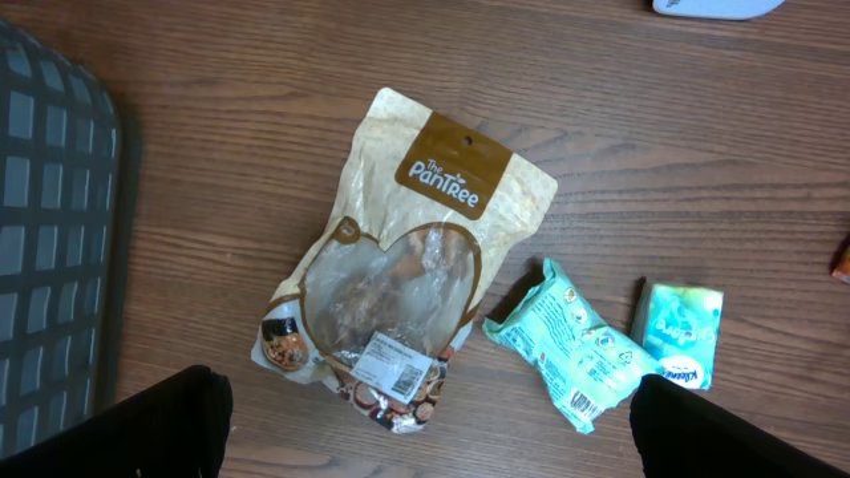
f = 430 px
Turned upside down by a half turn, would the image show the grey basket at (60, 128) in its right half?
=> yes
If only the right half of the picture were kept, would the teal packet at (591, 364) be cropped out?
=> no
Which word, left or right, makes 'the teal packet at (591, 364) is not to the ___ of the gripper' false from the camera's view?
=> right
